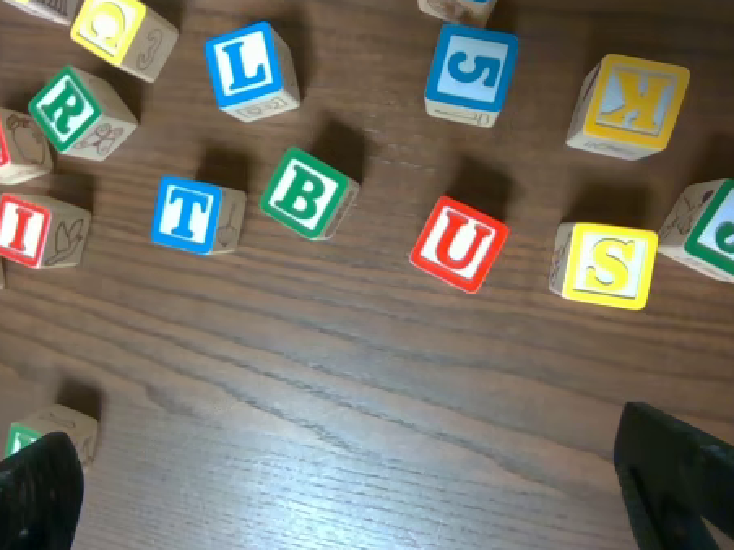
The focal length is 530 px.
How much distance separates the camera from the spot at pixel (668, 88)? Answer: 7.7 inches
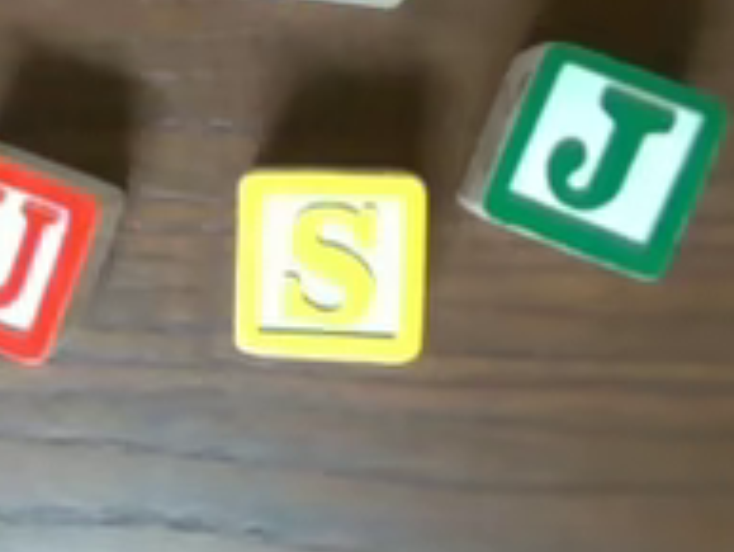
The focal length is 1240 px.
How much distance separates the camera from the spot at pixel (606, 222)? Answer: 8.0 inches
